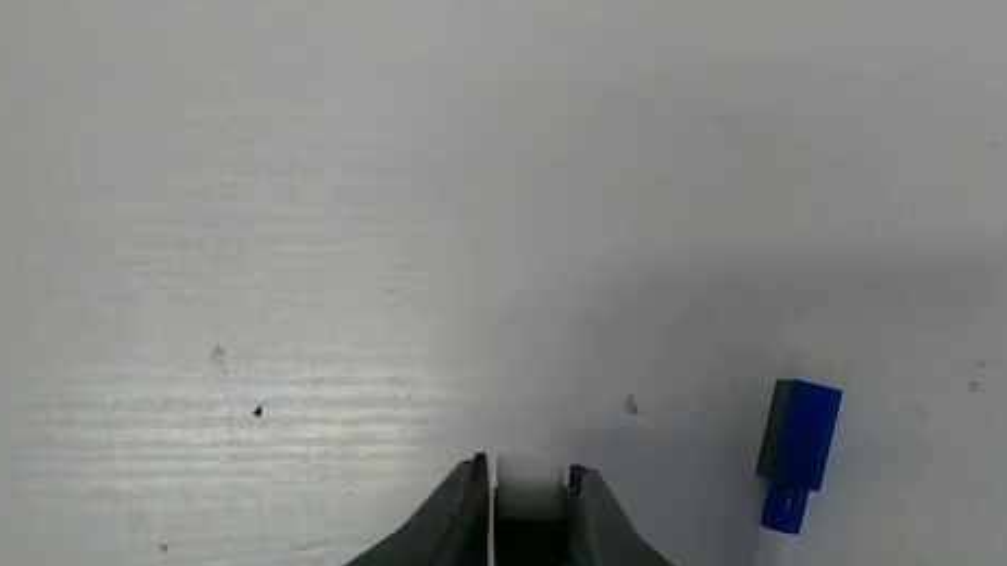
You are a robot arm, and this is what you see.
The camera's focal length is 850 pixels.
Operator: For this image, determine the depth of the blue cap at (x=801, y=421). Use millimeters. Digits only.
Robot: 183
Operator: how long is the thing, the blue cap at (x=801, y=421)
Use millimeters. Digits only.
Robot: 33
